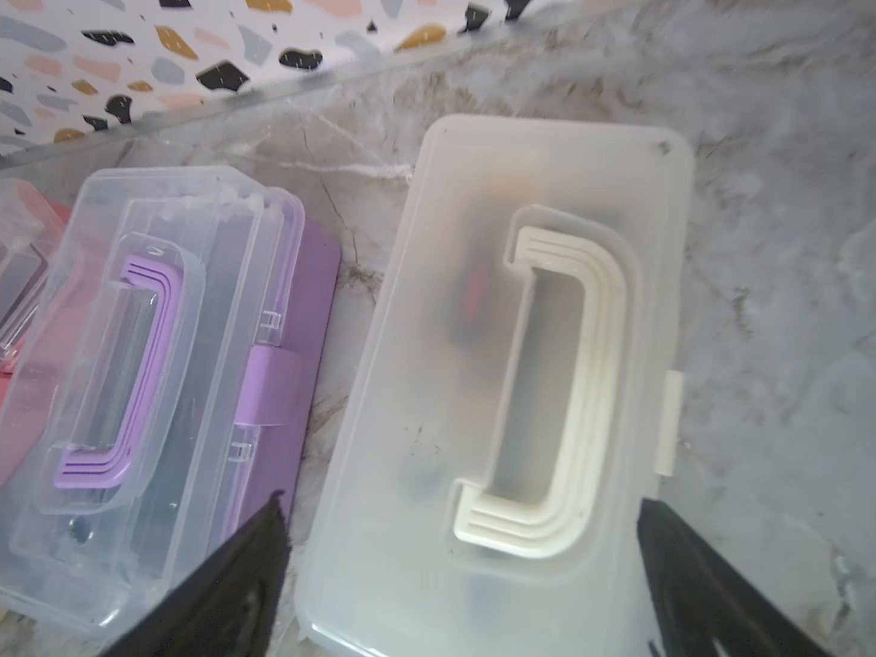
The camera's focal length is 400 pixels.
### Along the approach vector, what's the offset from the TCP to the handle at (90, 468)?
Close to 0.096 metres.

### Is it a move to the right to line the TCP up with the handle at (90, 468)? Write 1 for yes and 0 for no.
0

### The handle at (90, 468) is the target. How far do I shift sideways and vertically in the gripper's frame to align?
Go 0.210 metres to the left and 0.093 metres down.

